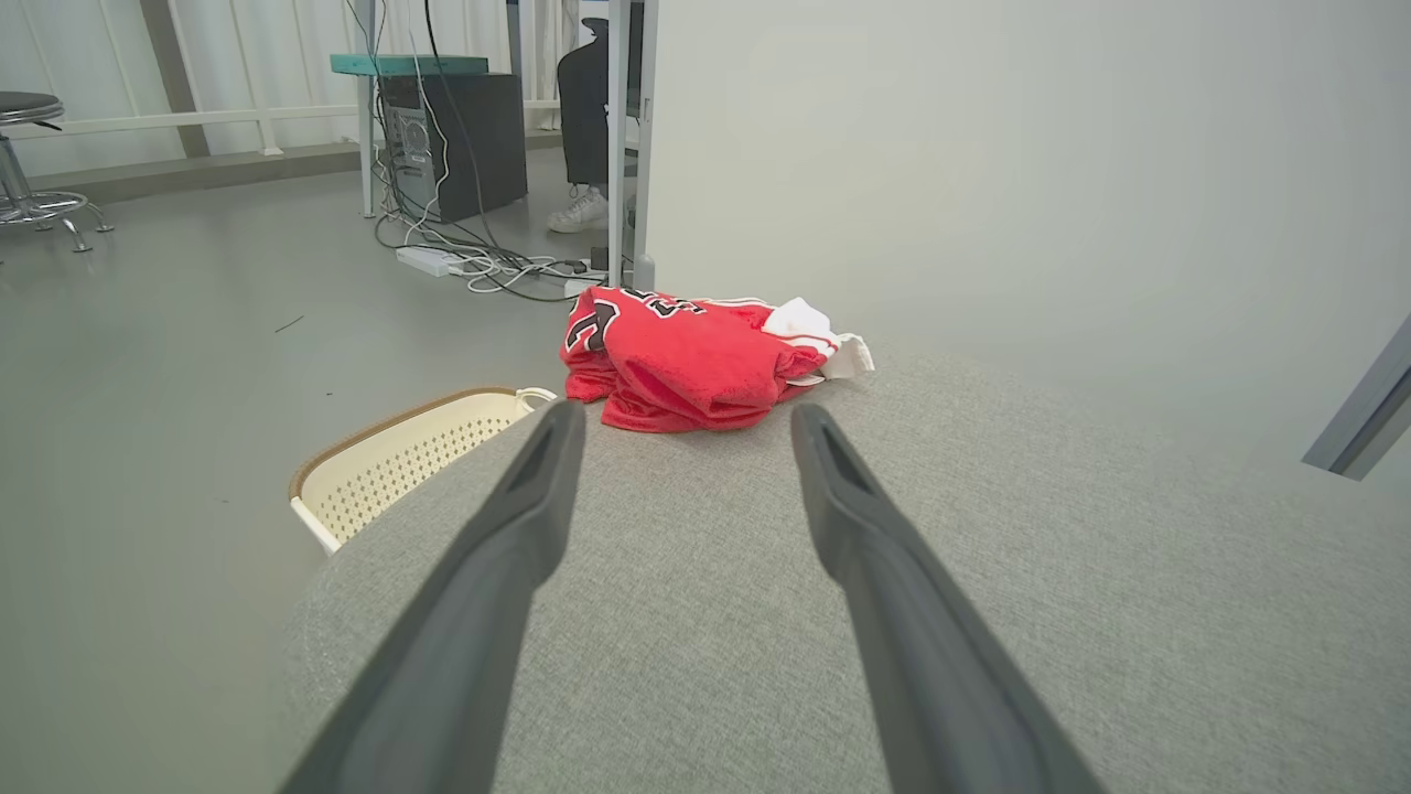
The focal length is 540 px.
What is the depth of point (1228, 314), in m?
0.583
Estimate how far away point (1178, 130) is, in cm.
54.9
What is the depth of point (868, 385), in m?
0.410
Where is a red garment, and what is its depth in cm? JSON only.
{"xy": [688, 371], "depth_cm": 31.7}
